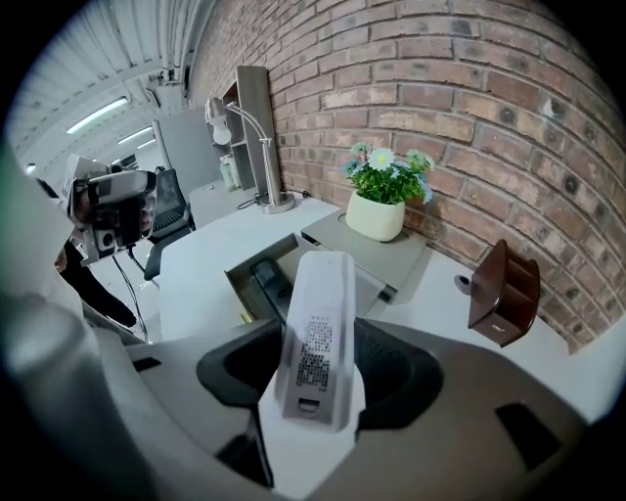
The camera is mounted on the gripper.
the open container located at [235, 279] observed depth = 281 mm
depth excess of the spot at pixel [294, 122] over the white remote control located at [321, 313] = 363 mm
which farther the spot at pixel [353, 207] or the spot at pixel [305, 126] = the spot at pixel [305, 126]
